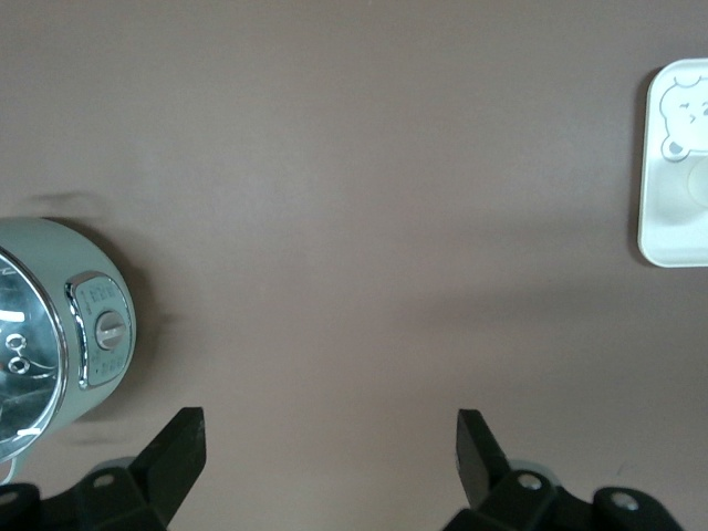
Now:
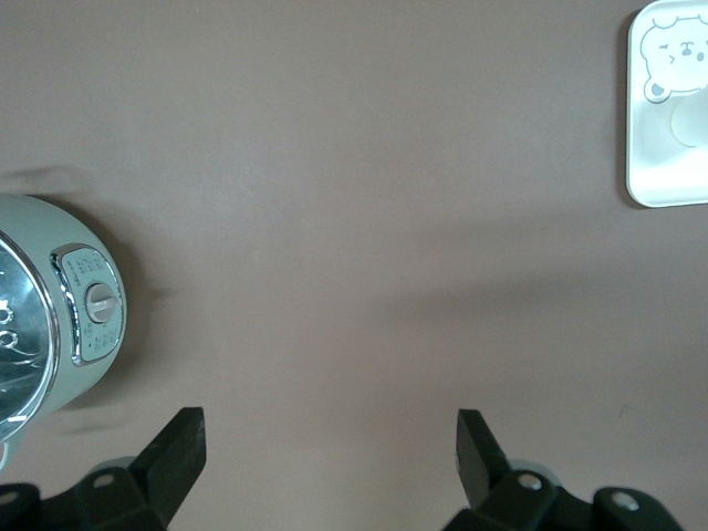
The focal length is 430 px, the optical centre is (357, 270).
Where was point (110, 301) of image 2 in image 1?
[119, 329]
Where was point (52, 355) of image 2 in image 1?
[61, 376]
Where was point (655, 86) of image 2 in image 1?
[673, 145]
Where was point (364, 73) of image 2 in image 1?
[378, 117]
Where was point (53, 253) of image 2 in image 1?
[68, 282]
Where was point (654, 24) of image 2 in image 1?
[675, 83]
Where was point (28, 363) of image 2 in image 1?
[45, 377]
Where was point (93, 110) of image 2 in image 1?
[116, 140]
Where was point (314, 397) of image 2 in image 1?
[311, 428]
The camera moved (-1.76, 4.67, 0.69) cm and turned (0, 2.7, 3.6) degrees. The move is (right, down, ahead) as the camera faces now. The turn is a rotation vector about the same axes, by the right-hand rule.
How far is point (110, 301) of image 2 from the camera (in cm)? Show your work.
Match in image 1: (119, 329)
Lens distortion: small
With the camera's turn undone = (119, 329) rotated by (0, -2.7, -3.6) degrees = (96, 347)
Parallax in y = 347 - 301 = 46 px
Pixels from centre = 347 - 270 = 77 px
Depth = (focal length * move down - pixels from centre * move ahead) / parallax = (430 * 4.67 - 77 * 0.69) / 46 = (2008.1 - 53.13) / 46 = 1954.97 / 46 = 42.5 cm
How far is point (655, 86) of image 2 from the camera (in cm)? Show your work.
Match in image 1: (673, 145)
Lens distortion: small
With the camera's turn undone = (673, 145) rotated by (0, -2.7, -3.6) degrees = (635, 131)
Parallax in y = 131 - 86 = 45 px
Pixels from centre = 131 - 270 = -139 px
Depth = (focal length * move down - pixels from centre * move ahead) / parallax = (430 * 4.67 - (-139) * 0.69) / 45 = (2008.1 - (-95.91)) / 45 = 2104.01 / 45 = 46.8 cm
